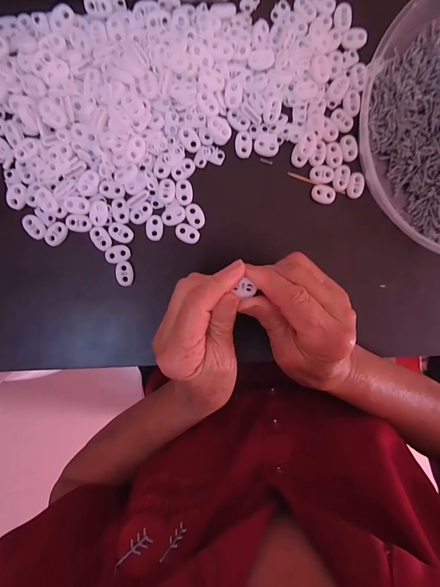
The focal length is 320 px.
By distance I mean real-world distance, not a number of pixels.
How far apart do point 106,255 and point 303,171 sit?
0.200m

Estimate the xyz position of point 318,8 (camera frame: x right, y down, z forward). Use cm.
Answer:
(8.6, -25.0, 27.7)

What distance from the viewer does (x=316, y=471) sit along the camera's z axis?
24.5cm

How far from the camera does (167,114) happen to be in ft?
0.902

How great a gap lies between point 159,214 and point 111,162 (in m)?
0.059

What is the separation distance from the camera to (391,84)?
0.286m

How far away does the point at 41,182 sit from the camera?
0.276 m

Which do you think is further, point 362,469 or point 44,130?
point 44,130

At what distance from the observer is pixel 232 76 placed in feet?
0.902

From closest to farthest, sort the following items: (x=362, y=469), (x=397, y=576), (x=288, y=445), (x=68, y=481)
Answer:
(x=397, y=576)
(x=362, y=469)
(x=288, y=445)
(x=68, y=481)

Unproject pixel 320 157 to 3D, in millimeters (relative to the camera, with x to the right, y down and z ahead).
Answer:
(93, -126, 293)

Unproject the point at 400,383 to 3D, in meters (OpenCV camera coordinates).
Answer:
(0.161, 0.080, 0.282)

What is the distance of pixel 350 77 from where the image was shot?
28.6 cm

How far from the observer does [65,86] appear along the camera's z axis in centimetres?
25.3

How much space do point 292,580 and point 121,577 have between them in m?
0.105

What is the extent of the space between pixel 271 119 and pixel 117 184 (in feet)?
0.489

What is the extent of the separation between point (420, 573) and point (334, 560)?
0.042 metres

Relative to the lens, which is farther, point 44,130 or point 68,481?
point 68,481

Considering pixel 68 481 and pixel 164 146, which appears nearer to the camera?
pixel 164 146

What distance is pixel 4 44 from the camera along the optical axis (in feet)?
0.846

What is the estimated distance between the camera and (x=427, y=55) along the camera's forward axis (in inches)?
11.24

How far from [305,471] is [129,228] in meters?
0.252

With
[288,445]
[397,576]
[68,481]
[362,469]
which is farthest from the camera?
[68,481]
